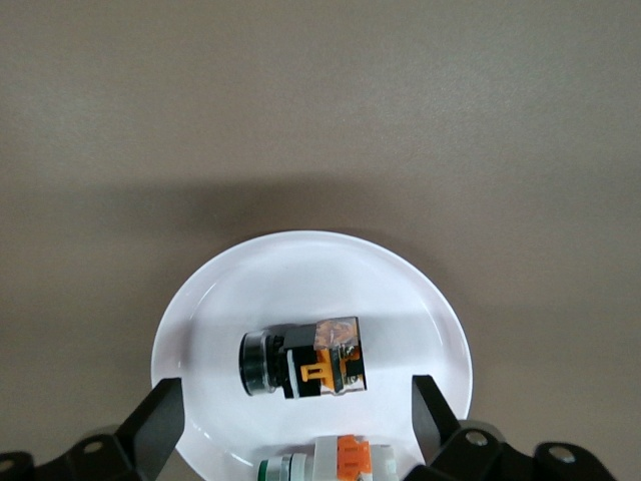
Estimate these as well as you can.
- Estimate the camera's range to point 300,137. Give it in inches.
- approximately 8.4 in
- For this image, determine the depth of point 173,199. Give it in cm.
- approximately 22.3 cm
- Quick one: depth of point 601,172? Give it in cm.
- approximately 20.8 cm
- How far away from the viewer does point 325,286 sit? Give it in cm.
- approximately 22.4 cm
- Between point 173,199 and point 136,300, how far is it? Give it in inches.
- approximately 2.7 in
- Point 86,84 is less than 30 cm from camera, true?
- yes
